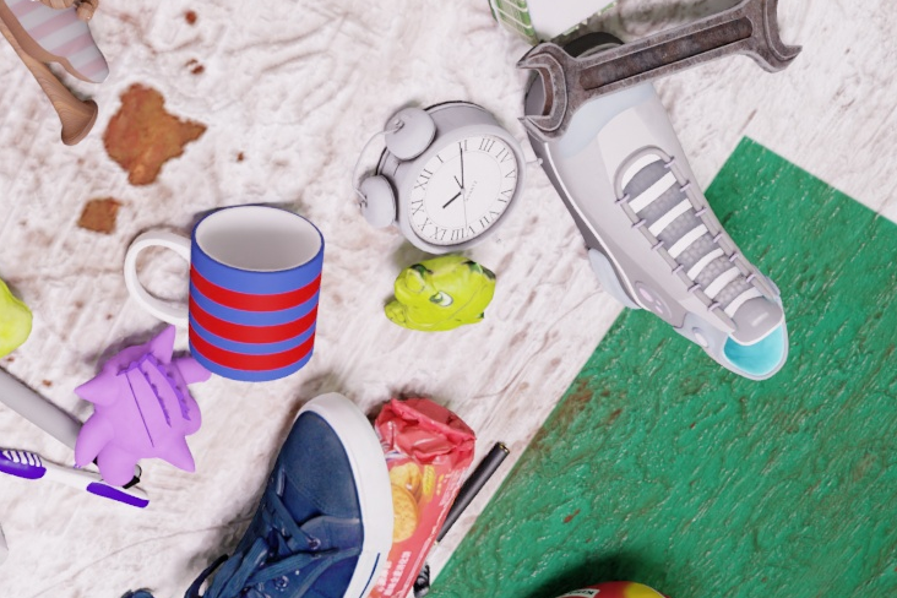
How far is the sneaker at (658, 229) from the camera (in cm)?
73.4
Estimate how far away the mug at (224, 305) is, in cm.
65.3
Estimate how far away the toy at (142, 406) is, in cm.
67.6
